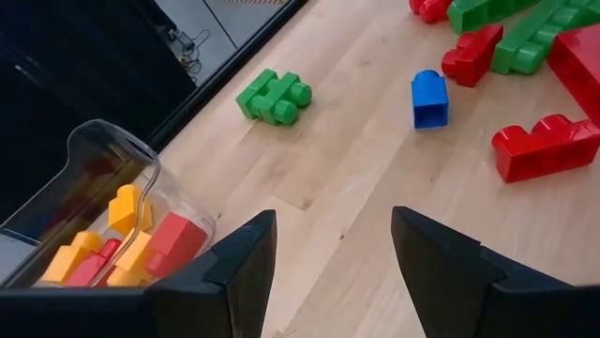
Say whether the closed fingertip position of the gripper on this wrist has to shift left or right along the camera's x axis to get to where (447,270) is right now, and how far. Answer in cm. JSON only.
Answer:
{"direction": "right", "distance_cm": 2.3}

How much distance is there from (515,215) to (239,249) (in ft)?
0.803

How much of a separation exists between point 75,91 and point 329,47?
1164 millimetres

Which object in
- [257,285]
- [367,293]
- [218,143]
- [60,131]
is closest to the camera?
[257,285]

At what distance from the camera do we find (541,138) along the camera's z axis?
23.3 centimetres

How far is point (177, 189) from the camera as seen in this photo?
1.237ft

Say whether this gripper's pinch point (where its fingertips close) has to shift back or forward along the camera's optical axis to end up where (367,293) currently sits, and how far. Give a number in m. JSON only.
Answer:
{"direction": "forward", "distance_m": 0.128}

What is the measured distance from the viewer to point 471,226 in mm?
242

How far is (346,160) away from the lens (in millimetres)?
321

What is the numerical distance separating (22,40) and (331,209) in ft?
4.261

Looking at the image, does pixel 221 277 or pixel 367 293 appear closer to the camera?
pixel 221 277

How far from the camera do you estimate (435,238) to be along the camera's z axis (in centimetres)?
7.7

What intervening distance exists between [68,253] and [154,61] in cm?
138.5

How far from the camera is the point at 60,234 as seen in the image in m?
0.376

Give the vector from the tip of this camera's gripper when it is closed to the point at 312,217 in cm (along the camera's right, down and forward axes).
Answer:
(0.0, 2.4, 18.4)

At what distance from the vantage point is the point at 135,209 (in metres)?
0.335

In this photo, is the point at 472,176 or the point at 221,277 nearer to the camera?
the point at 221,277

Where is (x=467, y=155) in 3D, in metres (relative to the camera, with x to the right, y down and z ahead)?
(0.152, -0.016, 0.279)

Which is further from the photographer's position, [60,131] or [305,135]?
[60,131]

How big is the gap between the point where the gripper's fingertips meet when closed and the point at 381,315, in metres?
0.154

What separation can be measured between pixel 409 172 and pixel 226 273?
0.255 meters

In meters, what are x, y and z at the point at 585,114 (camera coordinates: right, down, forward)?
(0.250, -0.051, 0.265)

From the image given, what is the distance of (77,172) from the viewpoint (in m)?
0.355

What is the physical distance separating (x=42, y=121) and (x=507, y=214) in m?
1.436

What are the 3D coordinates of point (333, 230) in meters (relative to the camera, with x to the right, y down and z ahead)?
(0.028, 0.053, 0.278)

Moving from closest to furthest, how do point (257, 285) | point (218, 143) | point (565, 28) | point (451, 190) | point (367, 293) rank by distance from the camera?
point (257, 285) < point (367, 293) < point (451, 190) < point (565, 28) < point (218, 143)

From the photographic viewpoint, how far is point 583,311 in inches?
1.52
